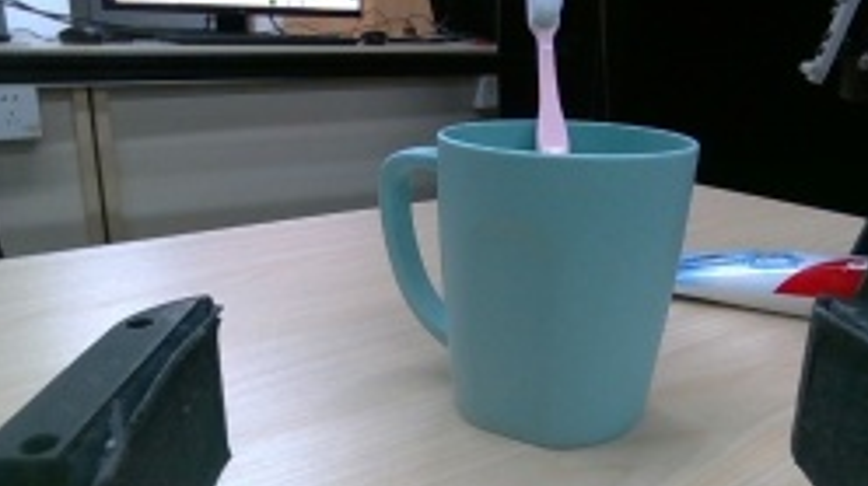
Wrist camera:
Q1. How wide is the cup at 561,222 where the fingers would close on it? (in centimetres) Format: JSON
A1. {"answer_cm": 11.0}

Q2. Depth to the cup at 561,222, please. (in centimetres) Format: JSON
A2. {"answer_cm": 22.4}

